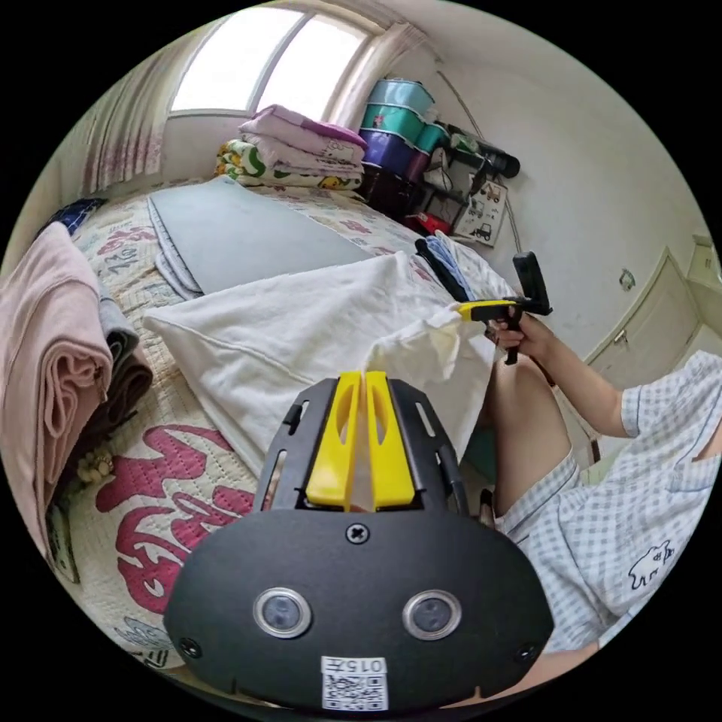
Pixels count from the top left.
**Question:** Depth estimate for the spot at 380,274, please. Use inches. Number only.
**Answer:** 19.1

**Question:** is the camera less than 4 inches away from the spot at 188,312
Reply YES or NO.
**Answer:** NO.

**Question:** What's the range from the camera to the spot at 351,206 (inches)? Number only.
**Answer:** 49.8

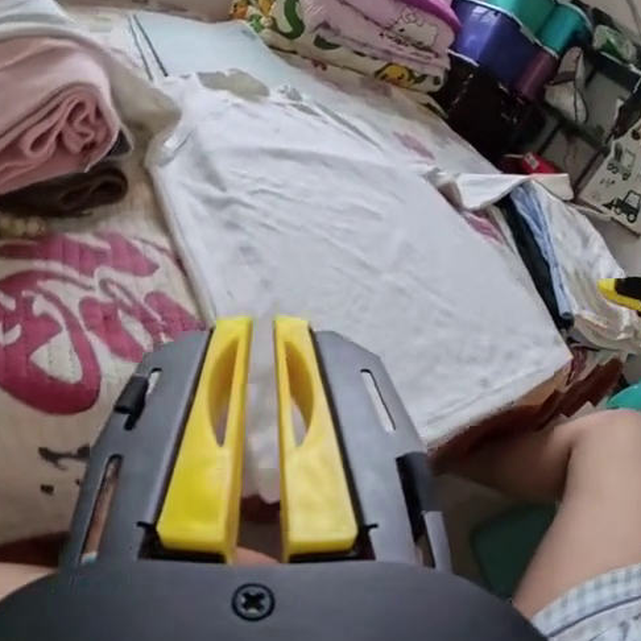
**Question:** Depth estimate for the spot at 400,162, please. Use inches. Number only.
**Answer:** 33.4

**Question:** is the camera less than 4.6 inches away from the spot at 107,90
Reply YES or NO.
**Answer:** NO.

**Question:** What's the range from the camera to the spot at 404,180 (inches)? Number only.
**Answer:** 30.3

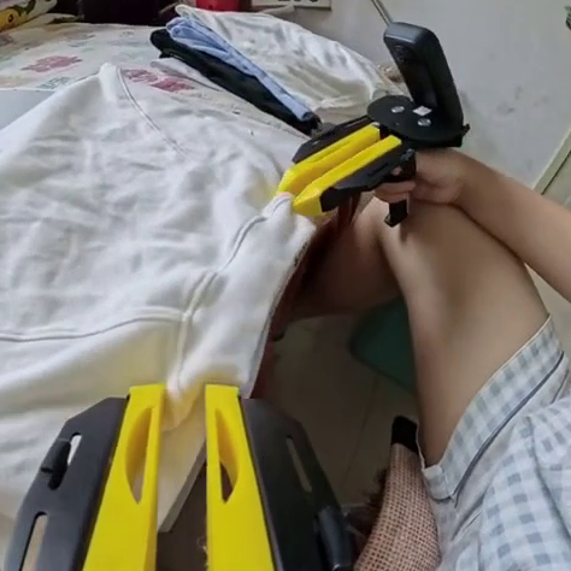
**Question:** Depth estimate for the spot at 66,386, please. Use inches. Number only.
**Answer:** 7.7

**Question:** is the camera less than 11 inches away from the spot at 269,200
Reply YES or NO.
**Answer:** NO.

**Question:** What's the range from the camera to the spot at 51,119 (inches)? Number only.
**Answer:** 14.5

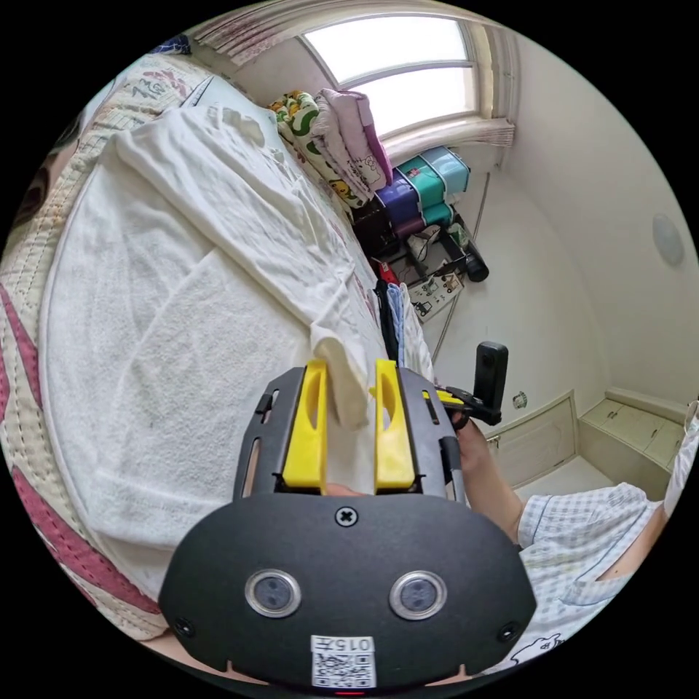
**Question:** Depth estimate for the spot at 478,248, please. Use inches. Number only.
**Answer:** 85.0

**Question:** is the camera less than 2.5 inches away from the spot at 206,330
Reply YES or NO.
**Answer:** NO.

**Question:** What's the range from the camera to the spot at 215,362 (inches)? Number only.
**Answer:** 5.2

